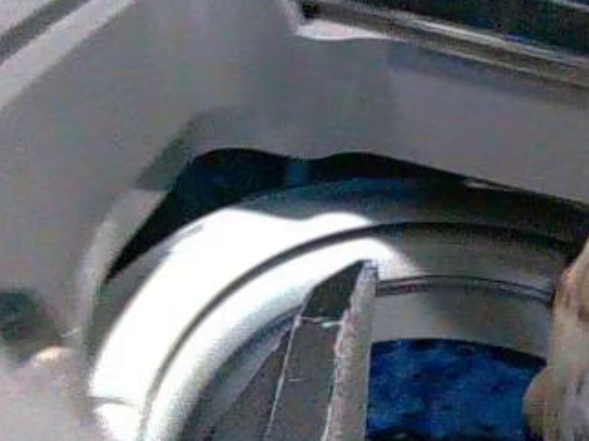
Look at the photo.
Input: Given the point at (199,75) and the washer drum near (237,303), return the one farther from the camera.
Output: The washer drum near (237,303) is farther.
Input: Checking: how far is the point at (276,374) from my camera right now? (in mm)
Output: 81mm or so.
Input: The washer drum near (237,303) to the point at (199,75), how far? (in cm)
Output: Best guess: 12.2cm.
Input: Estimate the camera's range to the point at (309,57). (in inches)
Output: It's 13.7in away.
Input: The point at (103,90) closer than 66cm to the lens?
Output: yes
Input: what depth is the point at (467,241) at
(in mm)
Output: Close to 432mm.
